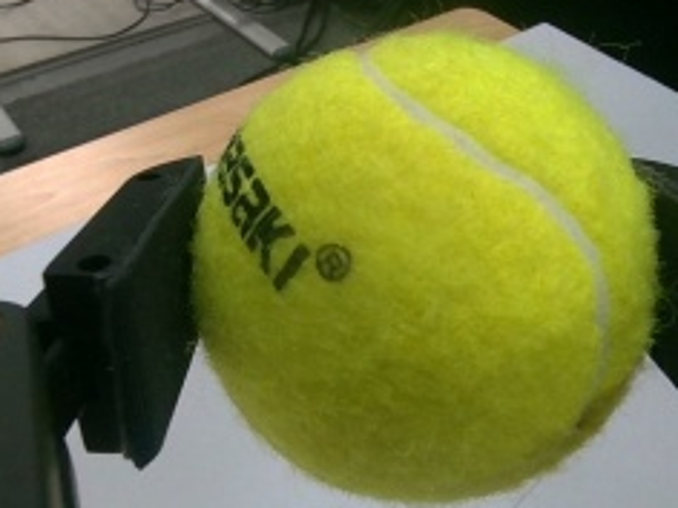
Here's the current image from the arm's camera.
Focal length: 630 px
A straight line from the spot at pixel 119,176 to the yellow tennis ball seen at 418,262 would be 43.7 cm long.
A straight line from the spot at pixel 291,41 to the spot at pixel 443,337 would be 195.4 cm long.
A straight line from the spot at pixel 415,268 to the spot at pixel 461,245 would be 0.6 cm long.
A straight line from the spot at pixel 406,12 to the spot at pixel 349,187 would be 164.4 cm long.
Along the camera's viewing axis, the yellow tennis ball seen at 418,262 is 7.1 cm out.
The z-distance from the camera to the spot at pixel 443,337 is 7.1 cm.
